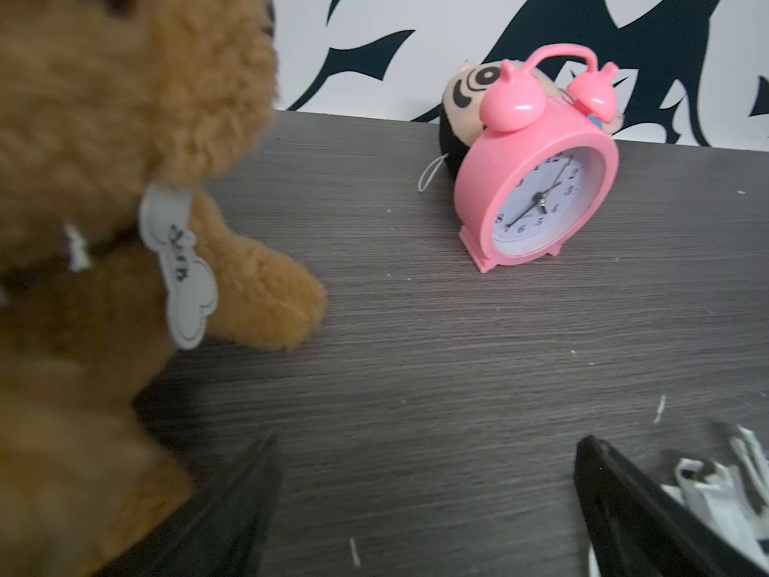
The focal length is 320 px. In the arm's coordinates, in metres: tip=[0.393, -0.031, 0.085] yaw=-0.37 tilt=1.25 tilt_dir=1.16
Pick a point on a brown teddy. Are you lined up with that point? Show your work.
Brown teddy: pixel (111, 99)
Spot straight below the gripper: (403, 509)
Gap right in the image ≈ -0.074 m
Gap up in the image ≈ 0.038 m
Image right, in the arm's axes = (cos(yaw), sin(yaw)) = (cos(-0.37), sin(-0.37)) = (0.932, -0.362)
Image up, in the arm's axes = (-sin(yaw), cos(yaw)) = (0.362, 0.932)
Move = gap right · image right + gap up · image up = -0.074 · (0.932, -0.362) + 0.038 · (0.362, 0.932) = (-0.055, 0.062) m
New position = tip + move = (0.393, -0.031) + (-0.055, 0.062) = (0.338, 0.031) m
Distance to move = √((-0.055)² + 0.062²) = 0.083 m
Lined up (within 0.02 m)? 0.083 ≥ 0.02, so no
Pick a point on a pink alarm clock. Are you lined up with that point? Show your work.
Pink alarm clock: pixel (543, 143)
Spot straight below the gripper: (403, 509)
Gap right in the image ≈ 0.060 m
Gap up in the image ≈ 0.139 m
Image right, in the arm's axes = (cos(yaw), sin(yaw)) = (cos(-0.37), sin(-0.37)) = (0.932, -0.362)
Image up, in the arm's axes = (-sin(yaw), cos(yaw)) = (0.362, 0.932)
Move = gap right · image right + gap up · image up = 0.060 · (0.932, -0.362) + 0.139 · (0.362, 0.932) = (0.106, 0.108) m
New position = tip + move = (0.393, -0.031) + (0.106, 0.108) = (0.499, 0.077) m
Distance to move = √(0.106² + 0.108²) = 0.151 m
Lined up (within 0.02 m)? 0.151 ≥ 0.02, so no
